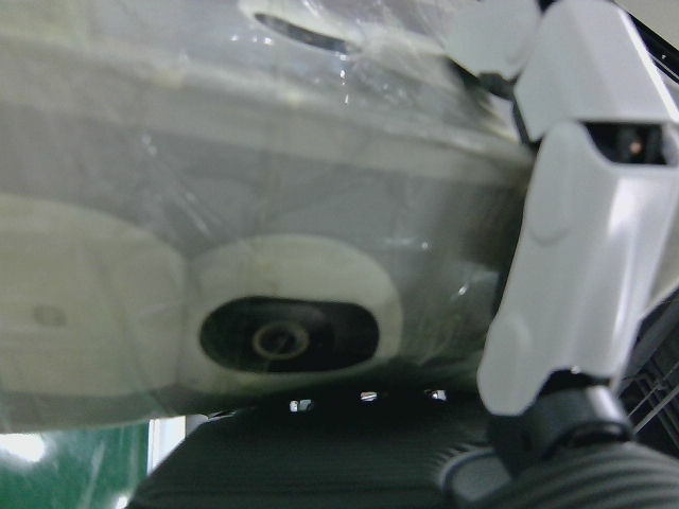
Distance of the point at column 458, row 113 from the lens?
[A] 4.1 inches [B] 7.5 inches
A
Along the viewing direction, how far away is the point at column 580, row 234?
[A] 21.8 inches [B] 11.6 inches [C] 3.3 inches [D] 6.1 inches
C
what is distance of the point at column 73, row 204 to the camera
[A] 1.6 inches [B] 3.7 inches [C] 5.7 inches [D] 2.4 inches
B
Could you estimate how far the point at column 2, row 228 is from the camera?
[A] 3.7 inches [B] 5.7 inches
A
